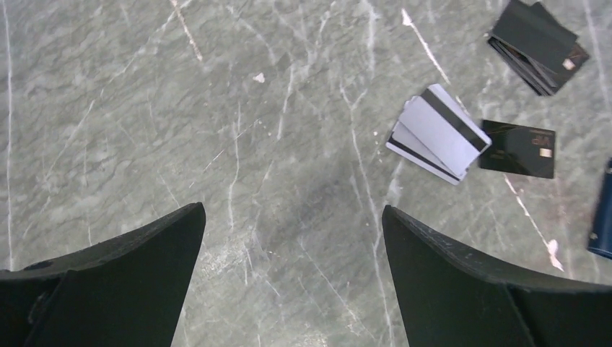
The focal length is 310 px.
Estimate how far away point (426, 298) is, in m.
0.097
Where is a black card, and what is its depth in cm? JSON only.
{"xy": [519, 153], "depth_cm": 33.3}
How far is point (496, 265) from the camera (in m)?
0.080
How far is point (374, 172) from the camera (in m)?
0.325
